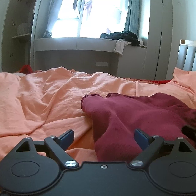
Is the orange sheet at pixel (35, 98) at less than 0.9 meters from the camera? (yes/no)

yes

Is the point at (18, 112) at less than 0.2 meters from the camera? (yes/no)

no

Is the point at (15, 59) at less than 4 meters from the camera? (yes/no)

yes

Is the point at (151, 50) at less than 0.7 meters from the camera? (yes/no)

no

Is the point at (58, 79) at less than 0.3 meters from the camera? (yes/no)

no

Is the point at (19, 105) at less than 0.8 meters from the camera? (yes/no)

yes

